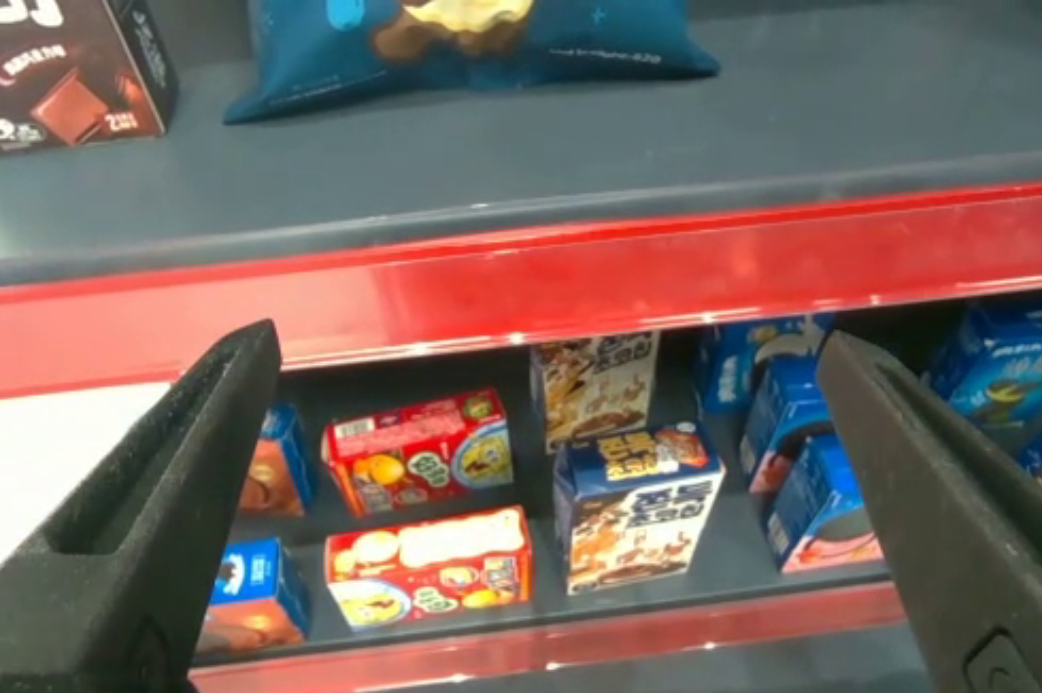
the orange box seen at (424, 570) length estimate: 153mm
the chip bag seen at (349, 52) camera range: 258mm
